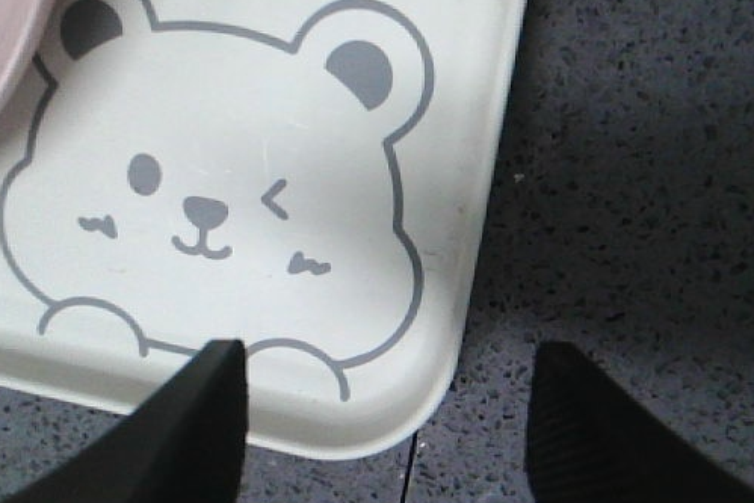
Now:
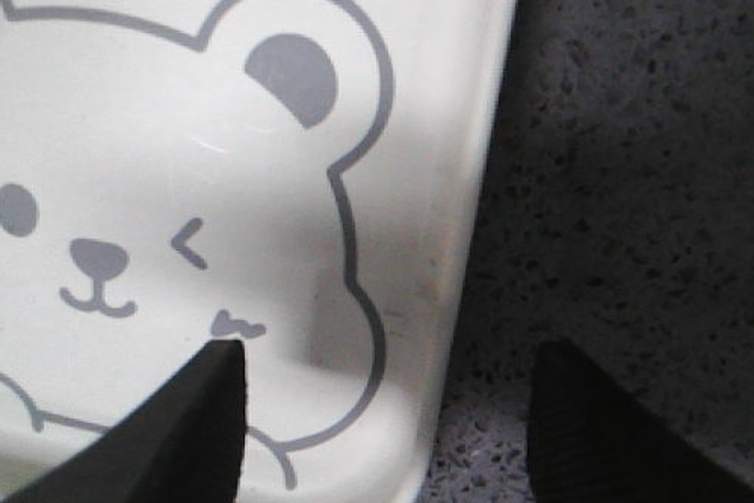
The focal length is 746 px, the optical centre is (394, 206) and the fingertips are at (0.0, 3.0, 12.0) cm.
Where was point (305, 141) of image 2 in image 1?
[367, 120]
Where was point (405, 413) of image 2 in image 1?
[436, 336]
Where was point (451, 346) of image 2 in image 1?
[473, 282]
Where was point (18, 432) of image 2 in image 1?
[128, 357]
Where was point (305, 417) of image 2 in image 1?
[357, 340]
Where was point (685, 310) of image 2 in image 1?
[650, 250]
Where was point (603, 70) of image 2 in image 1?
[586, 68]
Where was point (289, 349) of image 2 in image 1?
[347, 283]
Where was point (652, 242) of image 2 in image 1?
[624, 197]
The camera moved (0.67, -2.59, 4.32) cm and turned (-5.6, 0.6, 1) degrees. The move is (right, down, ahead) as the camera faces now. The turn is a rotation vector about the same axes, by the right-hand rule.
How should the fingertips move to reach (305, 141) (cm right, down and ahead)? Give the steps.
Same point in image 1: (367, 120)
Lens distortion: small
With the camera's turn undone = (367, 120) rotated by (5.6, -0.6, -1) degrees = (356, 46)
Disparity in y = 46 - 141 = -95 px
Pixels from centre = 46 - 206 = -160 px
Depth = (focal length * move down - pixels from centre * move ahead) / disparity = (746 * (-2.59) - (-160) * 4.32) / (-95) = (-1932.14 - (-691.2)) / (-95) = -1240.94 / (-95) = 13.1 cm
Right of the camera = (x - centre x) * depth / focal length = (305 - 394) * 13.1 / 746 = -1.6 cm
Down from the camera = (y - centre y) * depth / focal length = (141 - 206) * 13.1 / 746 = -1.1 cm
Offset = (right, down, depth) - fingertips = (-1.6, -1.1, 13.1) - (0.0, 3.0, 12.0) = (-1.6, -4.1, 1.1) cm
Is that point where the fingertips would close? no
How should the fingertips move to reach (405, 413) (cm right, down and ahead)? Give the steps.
Same point in image 1: (436, 336)
Lens distortion: small
With the camera's turn undone = (436, 336) rotated by (5.6, -0.6, -1) degrees = (429, 261)
Disparity in y = 261 - 413 = -152 px
Pixels from centre = 261 - 206 = 55 px
Depth = (focal length * move down - pixels from centre * move ahead) / disparity = (746 * (-2.59) - 55 * 4.32) / (-152) = (-1932.14 - 237.6) / (-152) = -2169.74 / (-152) = 14.3 cm
Right of the camera = (x - centre x) * depth / focal length = (405 - 394) * 14.3 / 746 = 0.2 cm
Down from the camera = (y - centre y) * depth / focal length = (413 - 206) * 14.3 / 746 = 4.0 cm
Offset = (right, down, depth) - fingertips = (0.2, 4.0, 14.3) - (0.0, 3.0, 12.0) = (0.2, 1.0, 2.3) cm
Is that point where the fingertips would close? no
